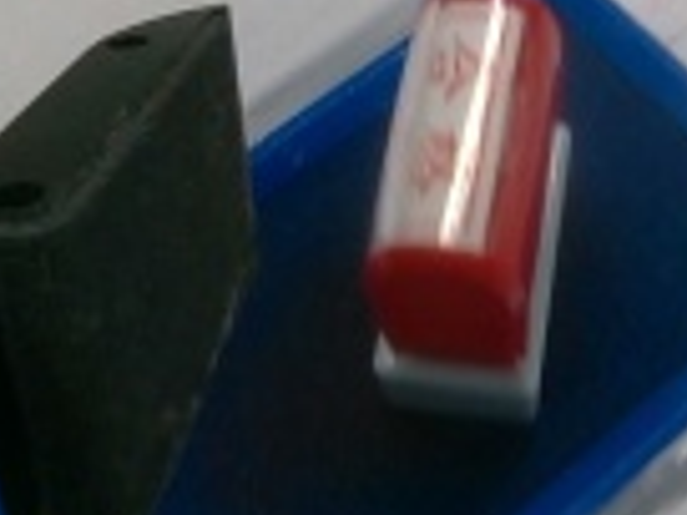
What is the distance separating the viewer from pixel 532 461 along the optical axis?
164 mm

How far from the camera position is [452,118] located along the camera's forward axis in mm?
129

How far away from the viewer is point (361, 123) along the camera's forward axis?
19.0 centimetres

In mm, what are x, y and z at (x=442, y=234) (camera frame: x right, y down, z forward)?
(11, -3, 124)

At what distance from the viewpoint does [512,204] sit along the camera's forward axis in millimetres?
127

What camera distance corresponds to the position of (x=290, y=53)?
21.6cm

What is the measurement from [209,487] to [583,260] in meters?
0.067

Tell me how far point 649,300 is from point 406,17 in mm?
79

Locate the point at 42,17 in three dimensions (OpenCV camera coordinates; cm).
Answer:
(-5.8, -4.8, 22.7)

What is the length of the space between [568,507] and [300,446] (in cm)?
4.1

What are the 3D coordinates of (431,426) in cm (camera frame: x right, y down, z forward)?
(1.4, 2.6, 16.9)

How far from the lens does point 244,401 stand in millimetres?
175

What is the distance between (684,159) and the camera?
0.587 ft

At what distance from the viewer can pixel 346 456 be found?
0.169 meters

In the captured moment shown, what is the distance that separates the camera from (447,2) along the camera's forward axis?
5.45 inches
